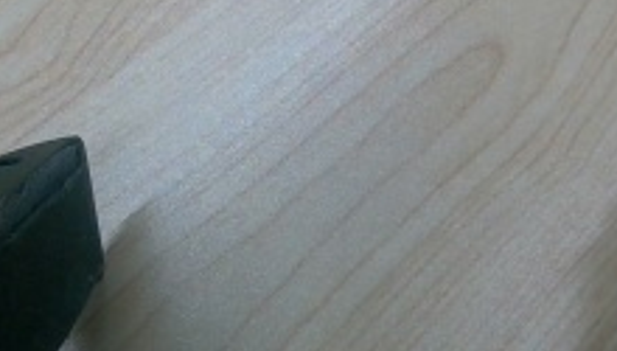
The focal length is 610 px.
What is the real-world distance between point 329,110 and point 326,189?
1.5cm

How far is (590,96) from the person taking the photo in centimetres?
10.5

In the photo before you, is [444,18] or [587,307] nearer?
[587,307]

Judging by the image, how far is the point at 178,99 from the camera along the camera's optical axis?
0.11m

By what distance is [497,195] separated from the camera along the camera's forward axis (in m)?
0.10

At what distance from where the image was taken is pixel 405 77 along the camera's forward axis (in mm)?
109

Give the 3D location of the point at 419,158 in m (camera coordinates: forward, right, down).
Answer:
(0.102, 0.019, -0.003)

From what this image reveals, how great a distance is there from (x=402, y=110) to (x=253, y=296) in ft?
0.13

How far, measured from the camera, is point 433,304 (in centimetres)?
9.3

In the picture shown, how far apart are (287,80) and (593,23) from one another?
58mm

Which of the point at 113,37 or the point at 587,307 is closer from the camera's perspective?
the point at 587,307

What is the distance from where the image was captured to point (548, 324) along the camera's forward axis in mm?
91

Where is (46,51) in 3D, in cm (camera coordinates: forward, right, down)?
(11.4, -4.8, -2.3)

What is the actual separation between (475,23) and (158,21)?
5.9 cm

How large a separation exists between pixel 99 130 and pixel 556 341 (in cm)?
8.2

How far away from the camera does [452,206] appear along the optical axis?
99mm

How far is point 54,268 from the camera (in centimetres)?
7.7

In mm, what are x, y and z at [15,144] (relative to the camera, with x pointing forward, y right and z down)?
(108, -50, -5)

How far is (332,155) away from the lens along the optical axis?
4.07 inches

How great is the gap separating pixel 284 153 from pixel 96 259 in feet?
0.11

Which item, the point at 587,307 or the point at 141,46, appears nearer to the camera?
the point at 587,307
